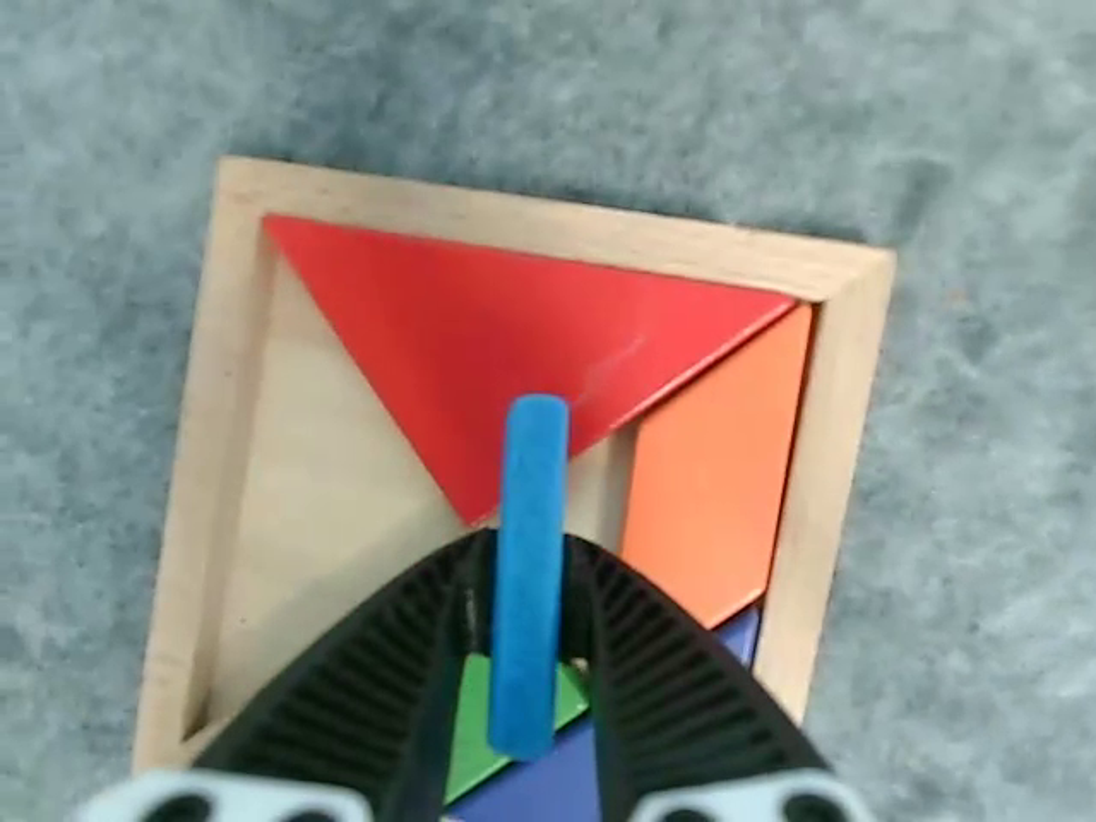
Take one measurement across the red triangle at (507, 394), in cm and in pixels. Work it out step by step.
Physical size ≈ 4.6 cm
Opposite edges: (489, 512), (529, 255)
Apparent size = √((529 - 489)² + (512 - 255)²) = 260 px
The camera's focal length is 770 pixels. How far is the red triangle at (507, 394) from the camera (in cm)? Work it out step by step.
Depth = focal length · physical size / apparent size = 770 · 4.6 / 260 = 13.6 cm
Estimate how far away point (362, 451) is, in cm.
14.7
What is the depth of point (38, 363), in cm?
16.0
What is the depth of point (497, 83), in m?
0.14
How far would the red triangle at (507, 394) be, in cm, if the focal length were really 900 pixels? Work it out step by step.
Depth = focal length · physical size / apparent size = 900 · 4.6 / 260 = 15.9 cm
